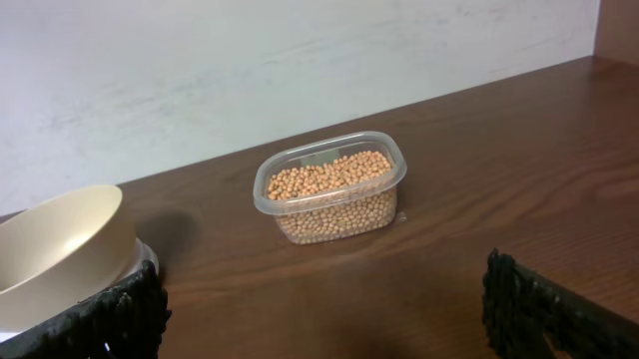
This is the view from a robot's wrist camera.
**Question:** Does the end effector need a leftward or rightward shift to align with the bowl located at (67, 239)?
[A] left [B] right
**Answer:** [A] left

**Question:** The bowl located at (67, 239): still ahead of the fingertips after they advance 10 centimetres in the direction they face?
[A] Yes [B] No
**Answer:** [A] Yes

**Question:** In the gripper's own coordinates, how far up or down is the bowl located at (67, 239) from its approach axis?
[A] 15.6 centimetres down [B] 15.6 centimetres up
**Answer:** [A] 15.6 centimetres down

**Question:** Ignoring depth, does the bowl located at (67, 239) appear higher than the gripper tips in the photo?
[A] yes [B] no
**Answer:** [A] yes

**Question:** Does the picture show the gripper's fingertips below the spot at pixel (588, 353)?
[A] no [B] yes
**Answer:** [A] no

